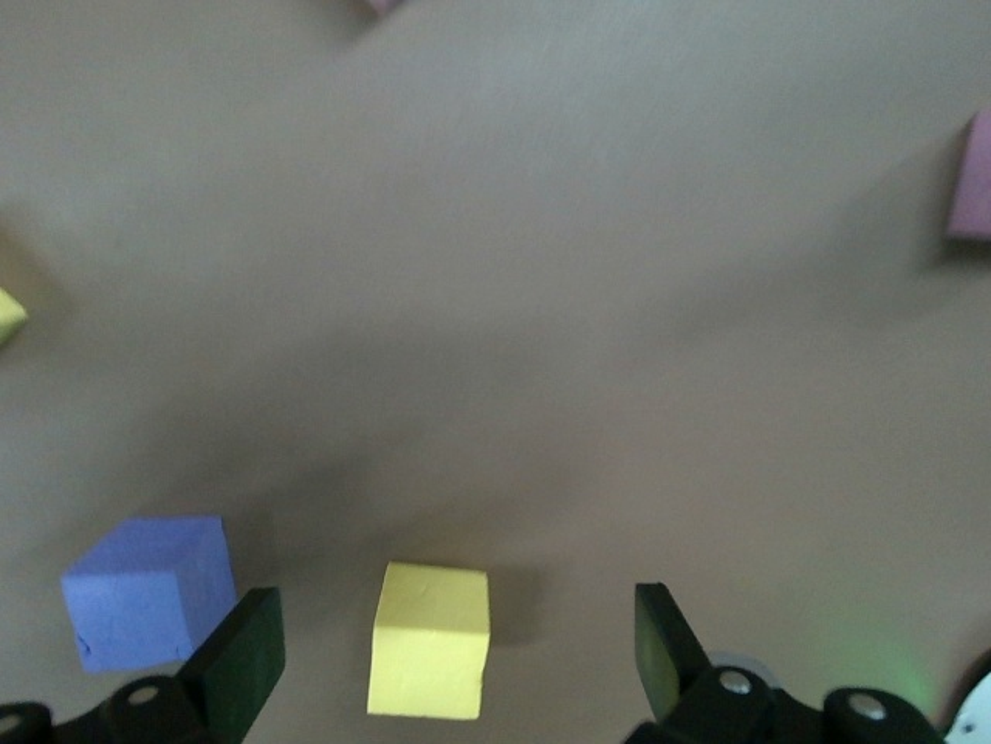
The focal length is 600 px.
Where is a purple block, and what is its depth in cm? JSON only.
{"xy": [149, 589], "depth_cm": 31.3}
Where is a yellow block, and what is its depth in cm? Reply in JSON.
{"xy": [431, 619], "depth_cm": 32.5}
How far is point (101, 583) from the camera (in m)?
0.312
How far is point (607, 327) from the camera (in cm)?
33.5
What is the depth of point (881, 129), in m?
0.308
